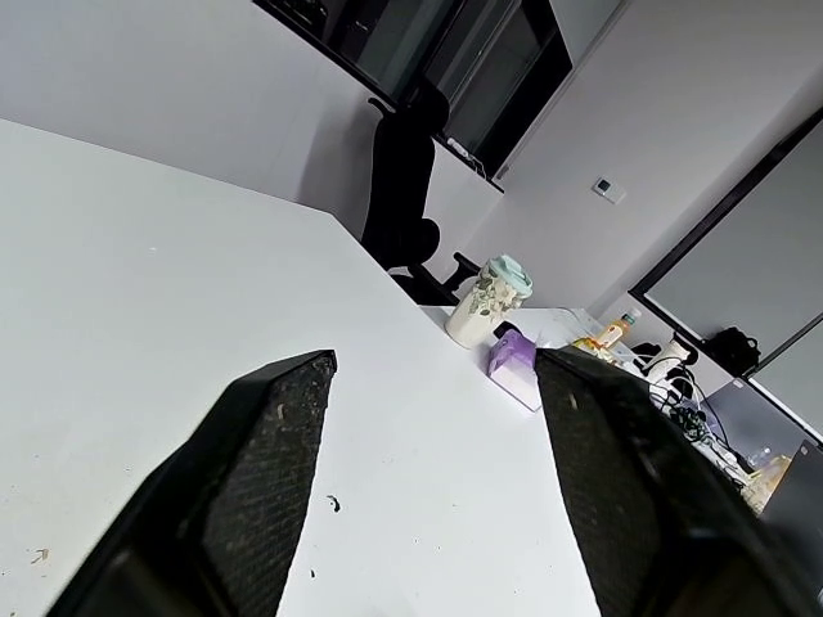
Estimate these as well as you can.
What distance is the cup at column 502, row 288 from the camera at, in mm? about 584 millimeters
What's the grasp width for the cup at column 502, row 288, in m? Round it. about 0.07 meters
